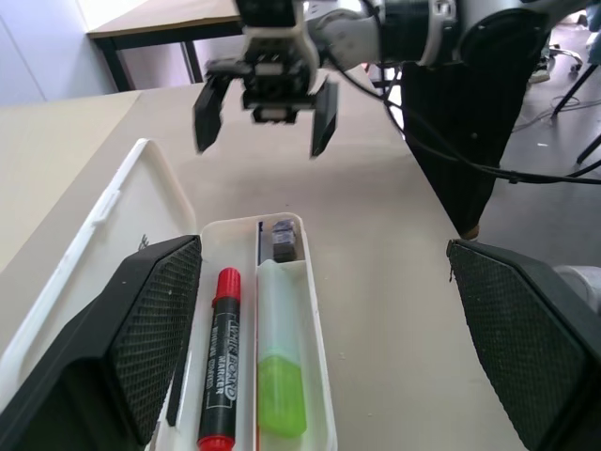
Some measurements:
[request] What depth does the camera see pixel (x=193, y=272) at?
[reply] approximately 0.096 m
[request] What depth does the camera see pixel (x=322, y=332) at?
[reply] approximately 0.252 m
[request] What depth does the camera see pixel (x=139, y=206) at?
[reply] approximately 0.233 m
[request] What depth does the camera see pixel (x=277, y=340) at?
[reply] approximately 0.219 m
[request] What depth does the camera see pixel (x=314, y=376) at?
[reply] approximately 0.225 m
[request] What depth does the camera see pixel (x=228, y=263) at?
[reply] approximately 0.300 m
